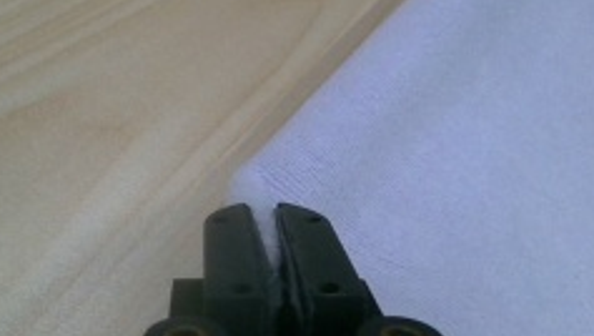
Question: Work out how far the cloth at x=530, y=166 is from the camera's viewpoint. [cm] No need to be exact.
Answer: 18 cm

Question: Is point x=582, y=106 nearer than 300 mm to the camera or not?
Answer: yes

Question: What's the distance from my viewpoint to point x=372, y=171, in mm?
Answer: 140 mm

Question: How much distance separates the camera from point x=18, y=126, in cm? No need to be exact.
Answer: 12 cm

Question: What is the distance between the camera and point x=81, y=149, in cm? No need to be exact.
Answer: 12 cm

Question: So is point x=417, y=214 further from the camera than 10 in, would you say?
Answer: no

